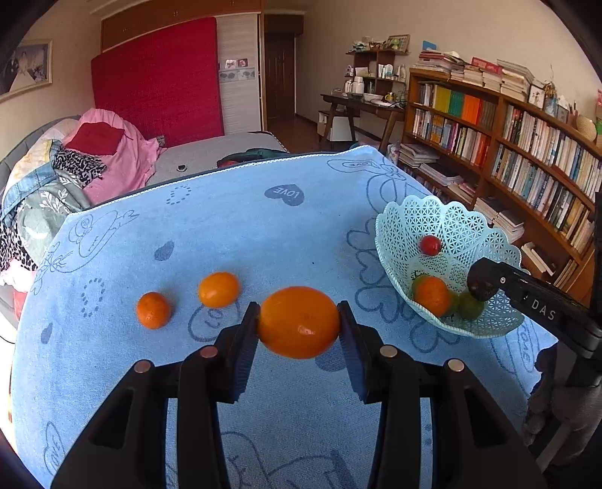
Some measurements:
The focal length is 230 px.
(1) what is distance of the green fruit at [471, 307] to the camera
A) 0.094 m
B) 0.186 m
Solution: B
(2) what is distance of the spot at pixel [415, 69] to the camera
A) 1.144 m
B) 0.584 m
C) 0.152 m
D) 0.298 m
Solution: A
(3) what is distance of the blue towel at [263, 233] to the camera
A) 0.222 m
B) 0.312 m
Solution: B
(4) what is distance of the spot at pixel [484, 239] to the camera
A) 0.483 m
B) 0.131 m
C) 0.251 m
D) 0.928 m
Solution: C
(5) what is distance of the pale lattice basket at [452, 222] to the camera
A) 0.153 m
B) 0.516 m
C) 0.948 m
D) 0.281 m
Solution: D
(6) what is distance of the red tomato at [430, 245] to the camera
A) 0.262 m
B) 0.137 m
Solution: A
